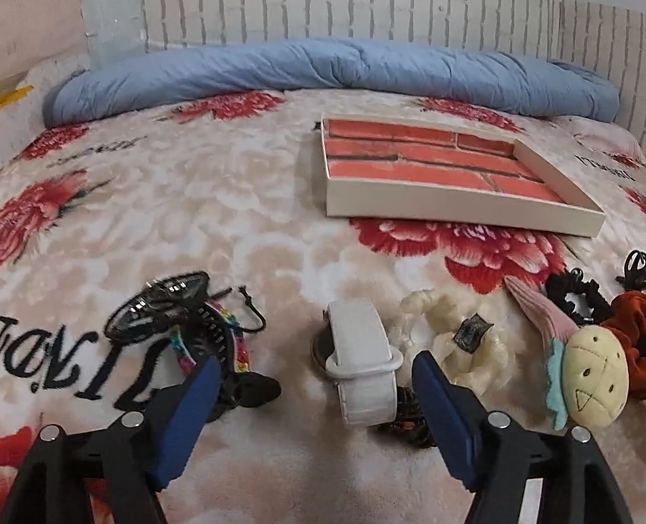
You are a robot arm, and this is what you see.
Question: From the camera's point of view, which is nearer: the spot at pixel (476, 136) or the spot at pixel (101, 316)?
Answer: spot at pixel (101, 316)

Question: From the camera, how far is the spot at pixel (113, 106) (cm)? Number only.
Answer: 68.4

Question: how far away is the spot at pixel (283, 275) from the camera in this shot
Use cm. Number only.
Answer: 21.1

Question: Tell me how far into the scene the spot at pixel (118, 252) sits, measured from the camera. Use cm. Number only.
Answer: 22.6

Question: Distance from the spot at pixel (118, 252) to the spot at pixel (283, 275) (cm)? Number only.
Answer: 14.9

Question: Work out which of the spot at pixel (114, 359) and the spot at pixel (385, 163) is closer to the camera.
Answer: spot at pixel (114, 359)

